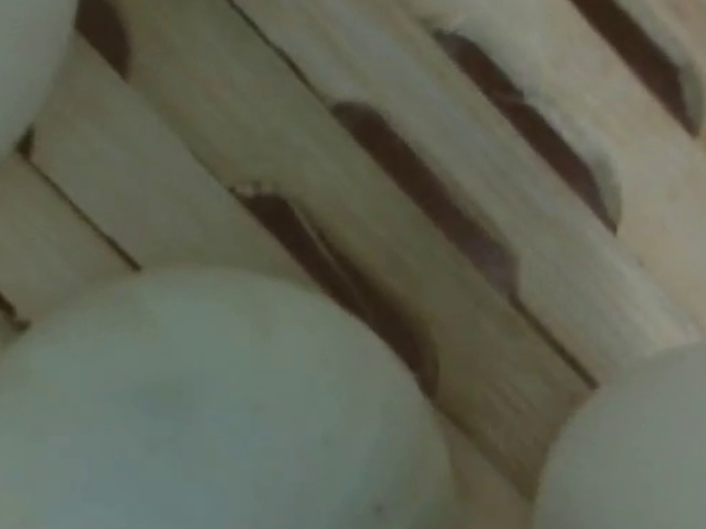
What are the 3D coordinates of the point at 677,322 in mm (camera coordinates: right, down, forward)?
(38, 7, 153)

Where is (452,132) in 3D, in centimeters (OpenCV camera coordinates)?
(1.1, -1.5, 14.9)

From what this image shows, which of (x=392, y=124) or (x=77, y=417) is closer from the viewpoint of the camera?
(x=77, y=417)

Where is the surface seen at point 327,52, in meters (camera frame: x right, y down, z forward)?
(-0.003, -0.024, 0.146)

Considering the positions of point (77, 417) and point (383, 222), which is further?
point (383, 222)

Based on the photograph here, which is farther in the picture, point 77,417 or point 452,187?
point 452,187

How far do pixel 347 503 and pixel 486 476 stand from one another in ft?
0.126

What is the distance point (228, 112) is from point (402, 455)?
4.7 centimetres

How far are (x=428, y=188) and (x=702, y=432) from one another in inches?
2.05

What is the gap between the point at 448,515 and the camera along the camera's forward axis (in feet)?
0.409

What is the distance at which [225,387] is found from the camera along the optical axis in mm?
114

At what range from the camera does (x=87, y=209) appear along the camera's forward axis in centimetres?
14.1

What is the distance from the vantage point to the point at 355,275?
14.7cm

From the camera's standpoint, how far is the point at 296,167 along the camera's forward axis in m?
0.146

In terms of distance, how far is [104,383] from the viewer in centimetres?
11.3

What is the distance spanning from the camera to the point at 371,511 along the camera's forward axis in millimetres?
115

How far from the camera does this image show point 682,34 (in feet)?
0.502

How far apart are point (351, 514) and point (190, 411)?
0.68 inches

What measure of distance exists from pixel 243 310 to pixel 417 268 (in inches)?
1.38

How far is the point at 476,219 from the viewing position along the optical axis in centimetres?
14.9
